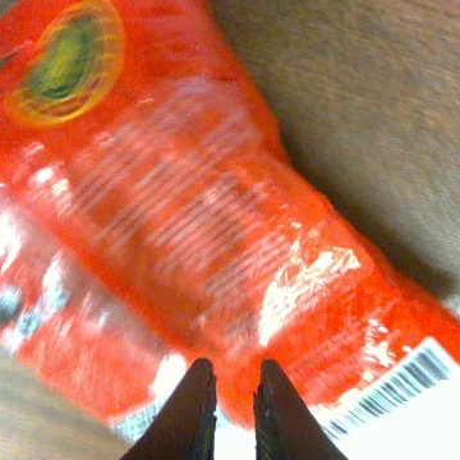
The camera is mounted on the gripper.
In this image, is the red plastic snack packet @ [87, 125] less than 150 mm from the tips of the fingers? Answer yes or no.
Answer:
yes
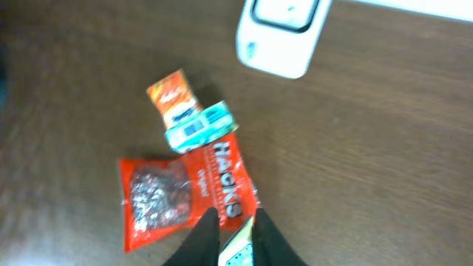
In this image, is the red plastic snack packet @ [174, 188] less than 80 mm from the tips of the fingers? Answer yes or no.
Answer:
no
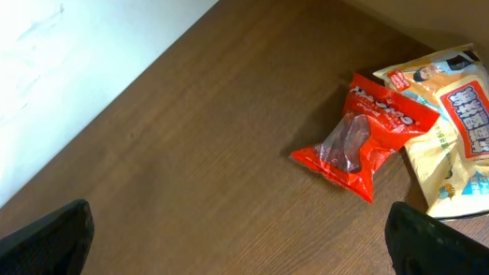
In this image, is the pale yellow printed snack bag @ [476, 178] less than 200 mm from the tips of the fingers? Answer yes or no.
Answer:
no
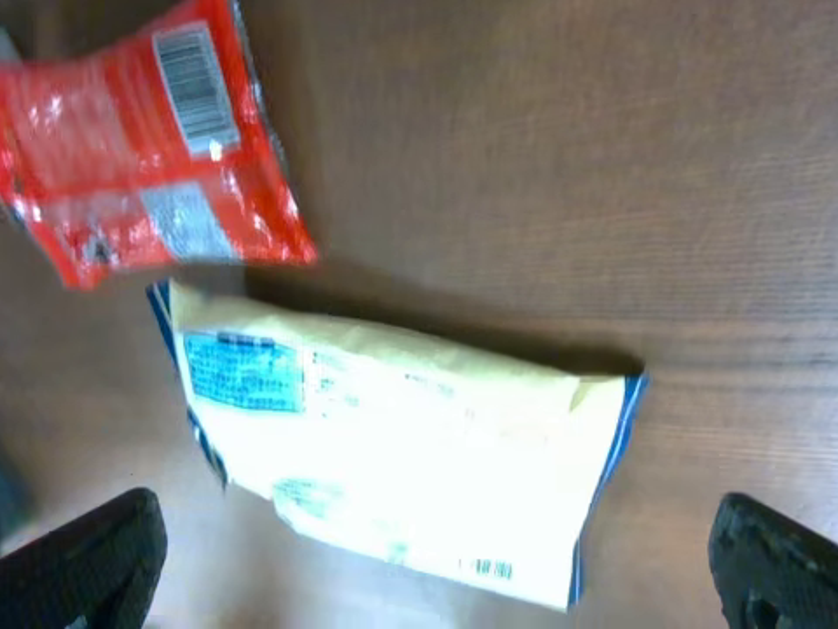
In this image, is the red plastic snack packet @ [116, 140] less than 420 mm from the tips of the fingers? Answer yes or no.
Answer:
yes
